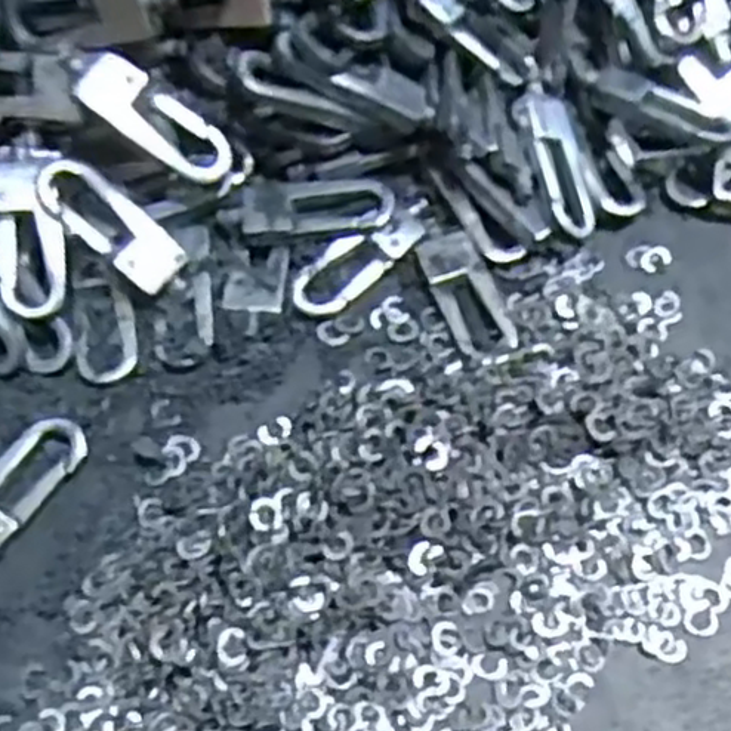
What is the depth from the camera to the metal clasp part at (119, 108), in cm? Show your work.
Edges: (84, 64), (228, 176)
True size parallel to the image plane ≈ 4.5 cm
Apparent size = √((228 − 84)² + (176 − 64)²) = 182 px
Focal length ≈ 1000 px
Distance from the camera = focal length × true size / apparent size = 1000 × 4.5 / 182 = 24.7 cm
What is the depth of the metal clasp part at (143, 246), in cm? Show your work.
Edges: (43, 167), (174, 277)
True size parallel to the image plane ≈ 4.2 cm
Apparent size = √((174 − 43)² + (277 − 167)²) = 171 px
Distance from the camera = focal length × true size / apparent size = 1000 × 4.2 / 171 = 24.6 cm
